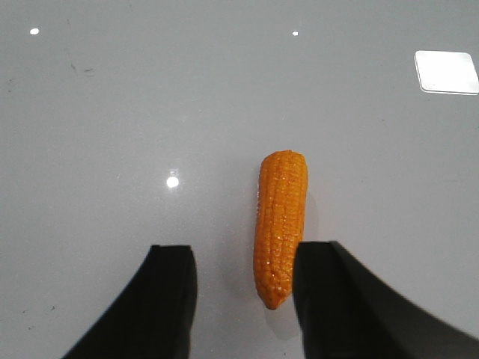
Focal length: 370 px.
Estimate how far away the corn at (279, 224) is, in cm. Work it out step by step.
Real size ≈ 13.4 cm
Endpoints: (274, 309), (285, 150)
Apparent size = √((285 - 274)² + (309 - 150)²) = 159 px
Depth = focal length · real size / apparent size = 370 · 13.4 / 159 = 31.2 cm
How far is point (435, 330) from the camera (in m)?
0.07
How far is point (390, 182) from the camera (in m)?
0.36
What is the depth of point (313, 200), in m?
0.35
